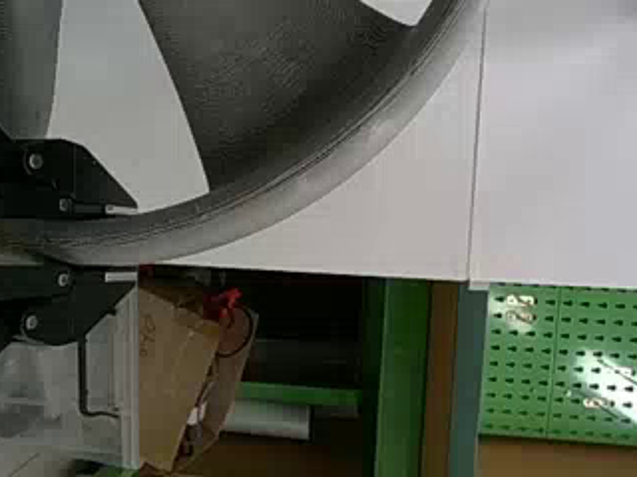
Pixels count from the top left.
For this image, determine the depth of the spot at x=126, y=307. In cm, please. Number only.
74.3
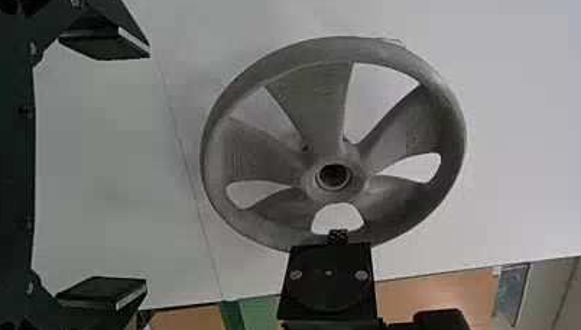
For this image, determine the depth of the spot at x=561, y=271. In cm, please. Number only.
193.6
